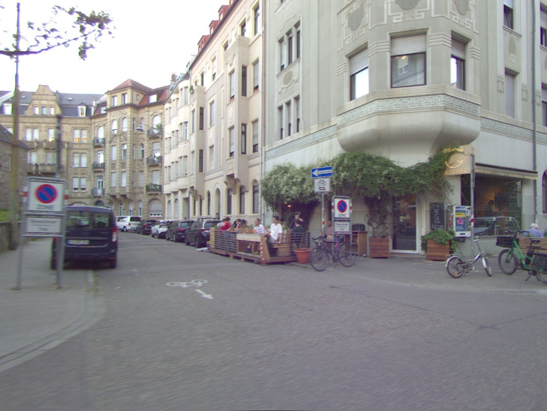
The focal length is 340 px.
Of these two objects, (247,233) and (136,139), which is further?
(136,139)

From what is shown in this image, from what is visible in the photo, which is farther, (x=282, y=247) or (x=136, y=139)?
(x=136, y=139)

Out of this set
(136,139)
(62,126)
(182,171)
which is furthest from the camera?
(62,126)

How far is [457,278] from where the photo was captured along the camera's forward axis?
760cm

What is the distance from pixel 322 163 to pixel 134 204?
133 feet

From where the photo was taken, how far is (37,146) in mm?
51155

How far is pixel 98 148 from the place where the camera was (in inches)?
2037

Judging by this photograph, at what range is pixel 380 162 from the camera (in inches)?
440

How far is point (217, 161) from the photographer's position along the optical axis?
26551 mm

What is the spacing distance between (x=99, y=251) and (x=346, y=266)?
279 inches

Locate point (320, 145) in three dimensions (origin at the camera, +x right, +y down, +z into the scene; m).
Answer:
(2.08, -2.54, 14.87)

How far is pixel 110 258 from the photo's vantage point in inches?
395

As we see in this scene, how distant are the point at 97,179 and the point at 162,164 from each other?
14.5 meters

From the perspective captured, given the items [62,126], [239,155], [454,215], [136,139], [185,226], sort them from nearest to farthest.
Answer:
[454,215], [239,155], [185,226], [136,139], [62,126]

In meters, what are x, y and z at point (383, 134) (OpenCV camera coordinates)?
(3.67, -2.28, 11.27)

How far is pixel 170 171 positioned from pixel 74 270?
31.7 m

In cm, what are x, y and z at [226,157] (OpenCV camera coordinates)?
(-318, -313, 2293)

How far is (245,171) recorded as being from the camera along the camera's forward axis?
21.7 meters

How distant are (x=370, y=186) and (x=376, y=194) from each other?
0.39 meters

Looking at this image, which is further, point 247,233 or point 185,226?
point 185,226

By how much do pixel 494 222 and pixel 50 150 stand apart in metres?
57.8

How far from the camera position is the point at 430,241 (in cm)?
1110

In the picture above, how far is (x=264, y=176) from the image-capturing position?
55.2 feet
